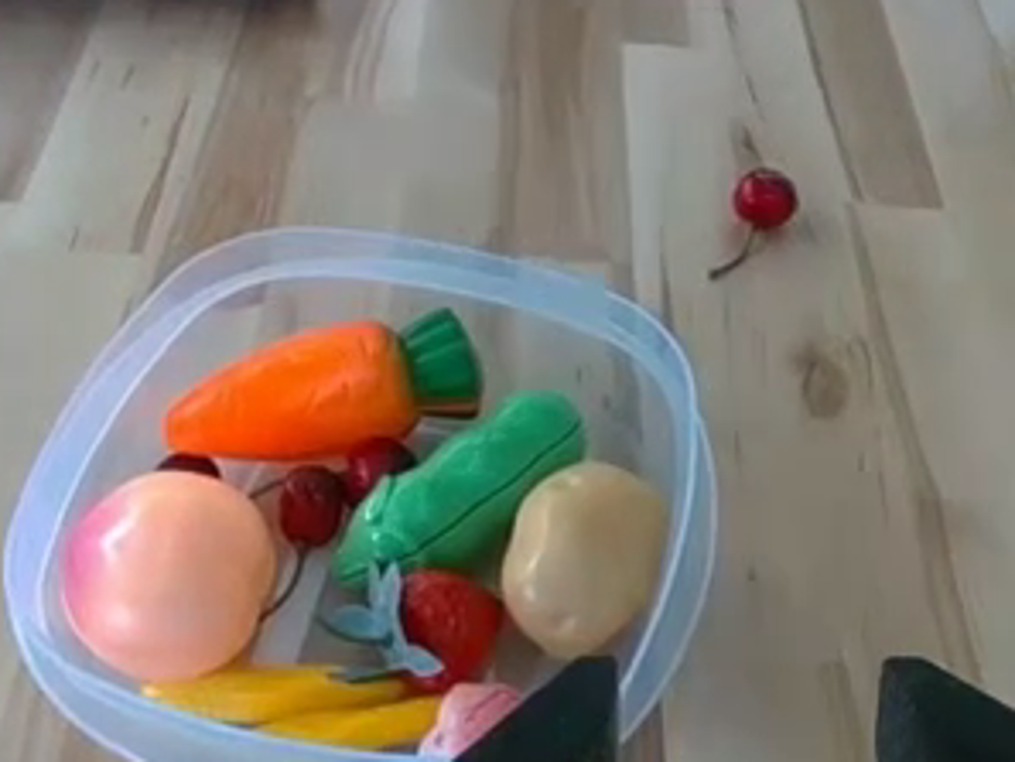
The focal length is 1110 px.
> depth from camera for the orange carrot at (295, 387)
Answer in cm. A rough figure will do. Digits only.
32
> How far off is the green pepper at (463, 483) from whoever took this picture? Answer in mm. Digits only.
317
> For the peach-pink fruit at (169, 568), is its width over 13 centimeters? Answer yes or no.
No
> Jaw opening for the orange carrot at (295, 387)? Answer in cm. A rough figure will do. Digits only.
4
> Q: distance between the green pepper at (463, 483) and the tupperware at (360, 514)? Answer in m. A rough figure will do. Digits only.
0.03
